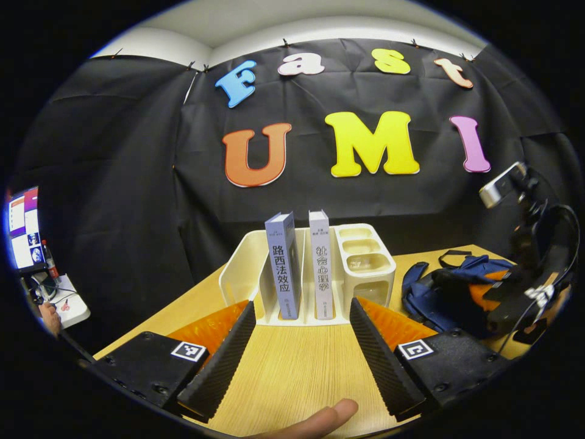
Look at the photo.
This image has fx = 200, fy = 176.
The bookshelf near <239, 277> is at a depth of 0.432 m.
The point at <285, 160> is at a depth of 0.738 m.
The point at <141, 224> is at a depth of 0.668 m.
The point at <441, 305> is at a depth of 0.278 m.
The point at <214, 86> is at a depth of 0.774 m.
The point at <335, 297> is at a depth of 0.437 m.
